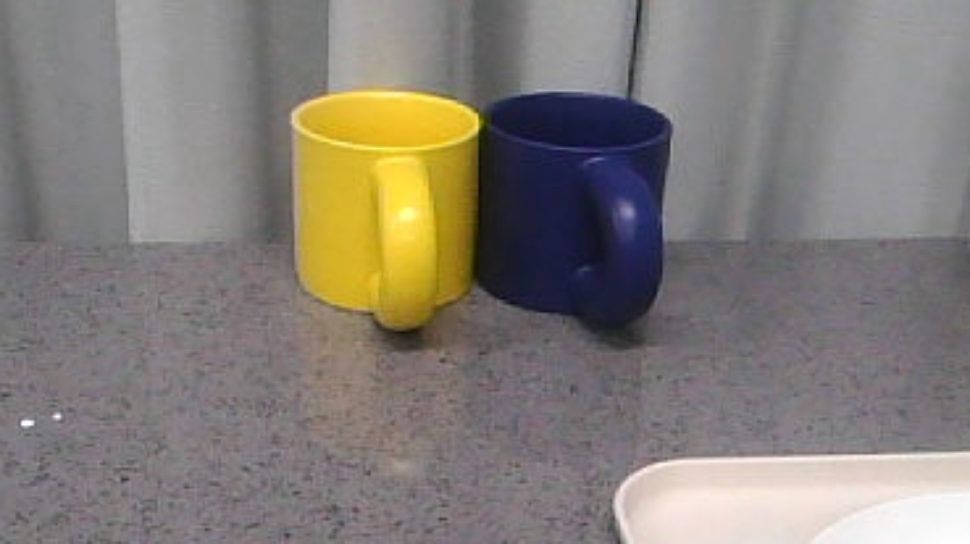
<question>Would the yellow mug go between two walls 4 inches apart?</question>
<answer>Yes</answer>
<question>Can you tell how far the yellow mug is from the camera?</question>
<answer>22.0 inches</answer>
